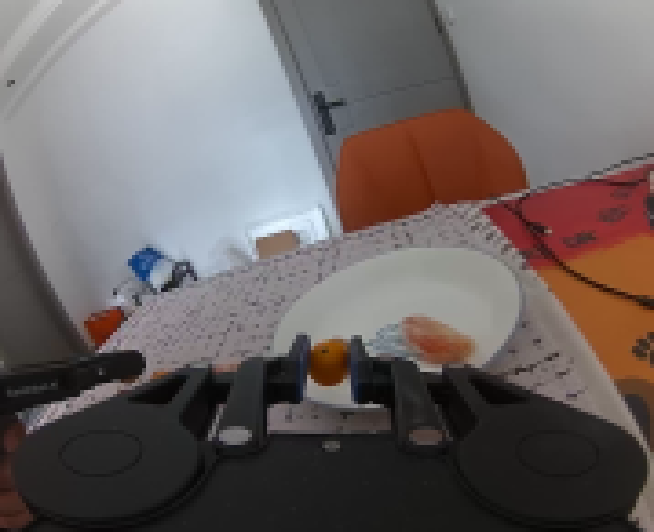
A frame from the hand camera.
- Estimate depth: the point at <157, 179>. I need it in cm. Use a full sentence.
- The camera is separated from the point at <157, 179> by 178 cm.
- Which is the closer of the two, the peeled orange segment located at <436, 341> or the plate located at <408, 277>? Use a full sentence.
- Looking at the peeled orange segment located at <436, 341> and the plate located at <408, 277>, what sits nearer the lens is the peeled orange segment.
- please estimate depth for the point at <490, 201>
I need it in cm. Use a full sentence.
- From the viewpoint of this photo, the point at <490, 201> is 48 cm away.
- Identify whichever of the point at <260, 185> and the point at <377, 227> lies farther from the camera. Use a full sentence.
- Of the pair the point at <260, 185> and the point at <377, 227>, the one farther out is the point at <260, 185>.
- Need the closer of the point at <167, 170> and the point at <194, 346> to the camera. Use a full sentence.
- Between the point at <167, 170> and the point at <194, 346>, the lens is nearest to the point at <194, 346>.
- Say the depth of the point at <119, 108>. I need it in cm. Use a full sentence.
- The z-distance from the camera to the point at <119, 108> is 159 cm.
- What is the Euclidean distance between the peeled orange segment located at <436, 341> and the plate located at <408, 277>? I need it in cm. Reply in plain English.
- Straight-line distance, the peeled orange segment located at <436, 341> to the plate located at <408, 277>: 11 cm.
